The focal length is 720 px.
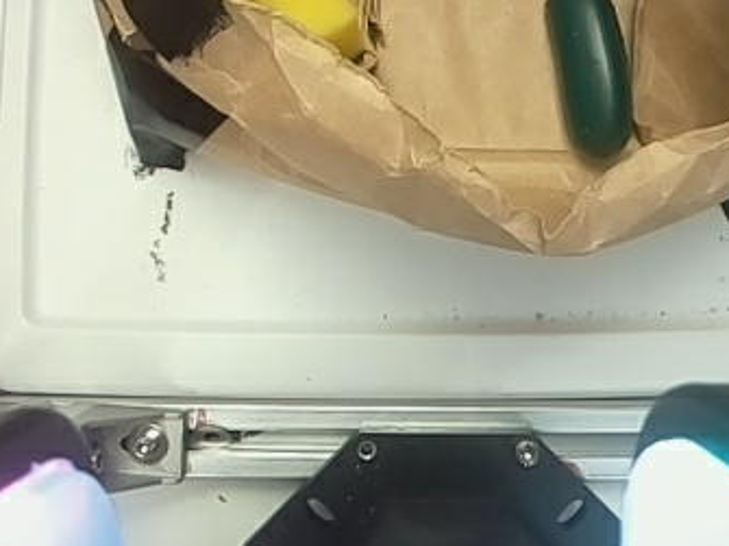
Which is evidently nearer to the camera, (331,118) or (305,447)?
(331,118)

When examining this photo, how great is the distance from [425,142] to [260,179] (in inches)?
5.35

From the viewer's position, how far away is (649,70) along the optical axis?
0.279m

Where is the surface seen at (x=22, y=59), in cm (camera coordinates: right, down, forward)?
(-14.3, -8.8, 28.6)

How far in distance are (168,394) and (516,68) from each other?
0.188 m

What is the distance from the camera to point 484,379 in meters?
0.284

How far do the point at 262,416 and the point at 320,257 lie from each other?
0.066 metres

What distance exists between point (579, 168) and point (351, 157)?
14.2cm

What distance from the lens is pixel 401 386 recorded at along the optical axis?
284mm

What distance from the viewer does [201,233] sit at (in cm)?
28.4

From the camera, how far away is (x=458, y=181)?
0.158 meters

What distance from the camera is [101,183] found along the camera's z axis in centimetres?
28.5

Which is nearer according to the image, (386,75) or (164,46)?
(164,46)

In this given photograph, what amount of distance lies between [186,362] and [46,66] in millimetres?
135

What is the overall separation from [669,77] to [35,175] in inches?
10.19

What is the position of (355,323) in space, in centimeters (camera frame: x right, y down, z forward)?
(-0.3, 2.0, 28.4)

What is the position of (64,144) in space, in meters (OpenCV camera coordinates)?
(-0.123, -0.052, 0.286)

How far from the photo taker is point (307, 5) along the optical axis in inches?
9.45

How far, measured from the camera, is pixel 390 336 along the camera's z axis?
284mm

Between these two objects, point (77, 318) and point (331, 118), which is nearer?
point (331, 118)

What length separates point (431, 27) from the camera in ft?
0.914
